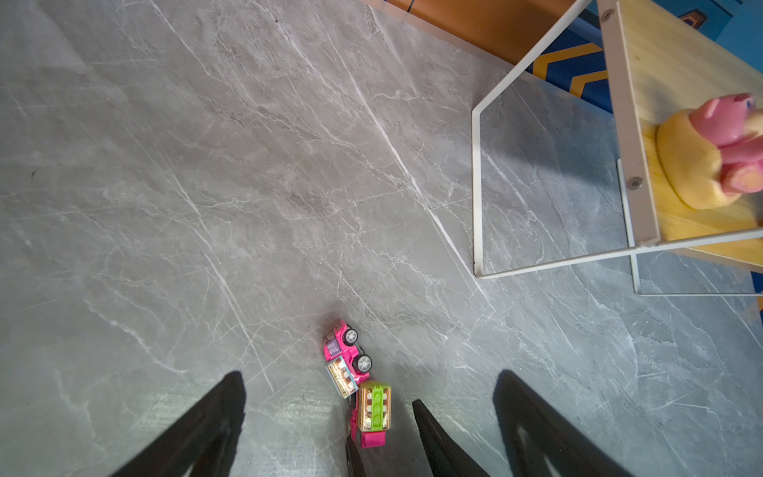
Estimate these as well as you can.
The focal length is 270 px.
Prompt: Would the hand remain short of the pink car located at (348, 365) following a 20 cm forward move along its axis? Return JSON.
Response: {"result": false}

